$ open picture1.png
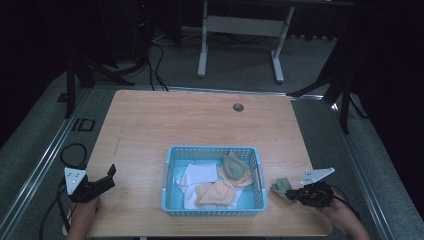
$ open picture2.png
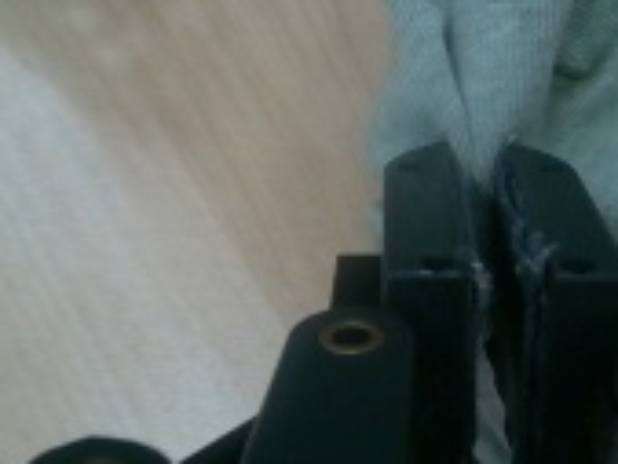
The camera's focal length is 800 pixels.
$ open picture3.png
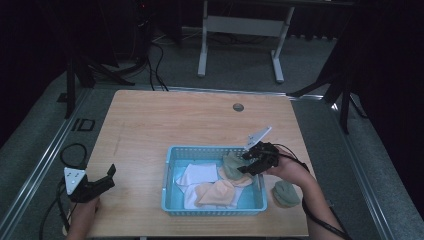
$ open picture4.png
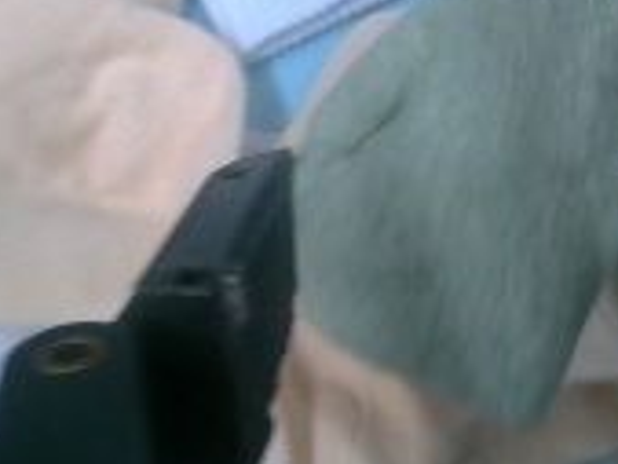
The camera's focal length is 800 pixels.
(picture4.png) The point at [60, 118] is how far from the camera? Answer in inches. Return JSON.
{"result_in": 7.2}
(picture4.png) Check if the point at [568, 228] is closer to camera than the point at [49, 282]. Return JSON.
{"result": true}
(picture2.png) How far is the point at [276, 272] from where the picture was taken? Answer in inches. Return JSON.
{"result_in": 5.6}
